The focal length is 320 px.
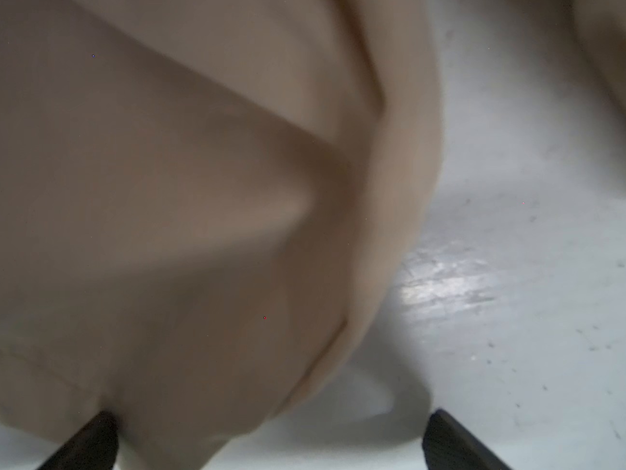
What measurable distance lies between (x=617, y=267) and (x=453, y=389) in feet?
0.162

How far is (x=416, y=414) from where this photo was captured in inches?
3.95

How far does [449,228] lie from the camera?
8.4 centimetres

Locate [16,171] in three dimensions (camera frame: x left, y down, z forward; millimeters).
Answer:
(68, -14, 66)

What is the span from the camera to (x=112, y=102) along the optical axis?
0.065m

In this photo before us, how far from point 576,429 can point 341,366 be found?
0.244ft

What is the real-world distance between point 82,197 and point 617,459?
0.169 metres

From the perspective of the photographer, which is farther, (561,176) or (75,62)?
(561,176)

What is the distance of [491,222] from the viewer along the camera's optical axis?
85 millimetres

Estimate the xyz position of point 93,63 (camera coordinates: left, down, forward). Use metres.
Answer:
(0.046, -0.034, 0.063)

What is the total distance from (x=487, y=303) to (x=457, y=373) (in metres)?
0.021

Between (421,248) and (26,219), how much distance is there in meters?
0.096

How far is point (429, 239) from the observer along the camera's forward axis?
0.278 feet

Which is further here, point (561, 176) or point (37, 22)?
point (561, 176)

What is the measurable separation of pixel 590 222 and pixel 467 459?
5.9 cm

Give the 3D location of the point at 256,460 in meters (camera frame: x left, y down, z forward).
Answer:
(0.018, 0.064, 0.097)

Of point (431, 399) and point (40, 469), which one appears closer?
point (40, 469)

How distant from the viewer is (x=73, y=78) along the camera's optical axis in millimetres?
63

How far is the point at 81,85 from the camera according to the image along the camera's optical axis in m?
0.063

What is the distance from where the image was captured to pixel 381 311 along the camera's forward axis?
89mm

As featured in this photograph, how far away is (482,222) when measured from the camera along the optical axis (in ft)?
0.277
